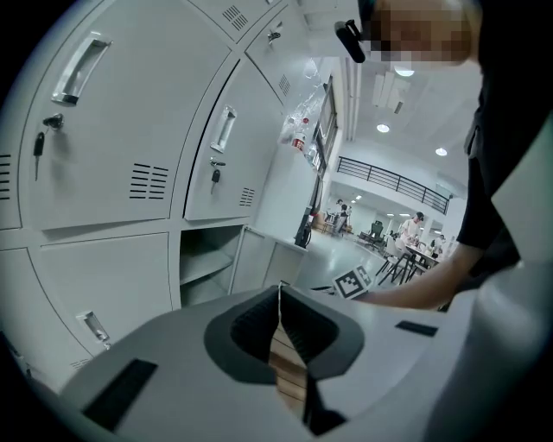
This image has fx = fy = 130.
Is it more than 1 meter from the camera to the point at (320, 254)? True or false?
true
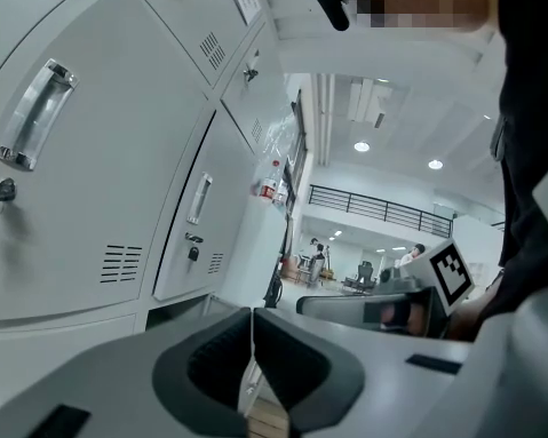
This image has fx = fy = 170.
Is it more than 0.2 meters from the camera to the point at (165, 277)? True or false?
true
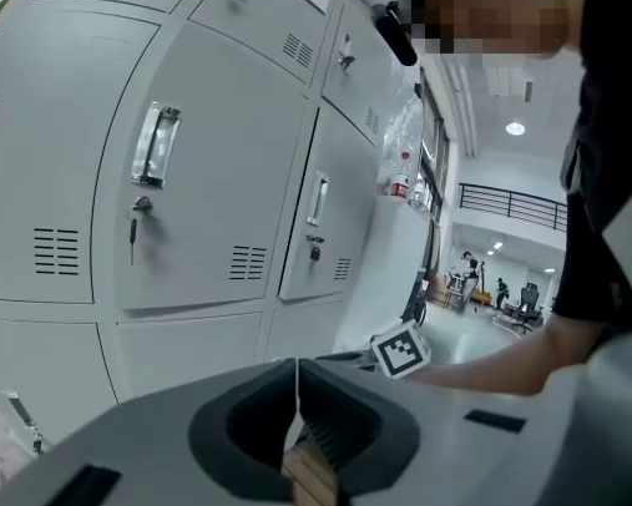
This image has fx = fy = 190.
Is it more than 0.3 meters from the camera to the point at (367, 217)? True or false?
true
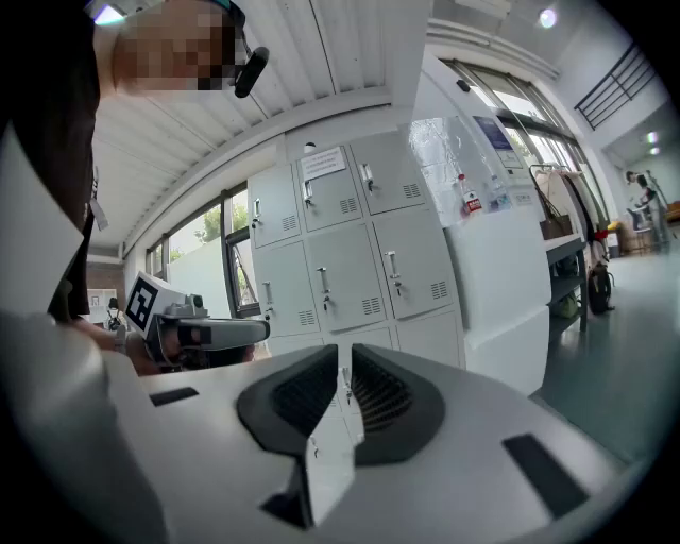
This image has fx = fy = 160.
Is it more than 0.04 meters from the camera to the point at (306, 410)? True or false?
true
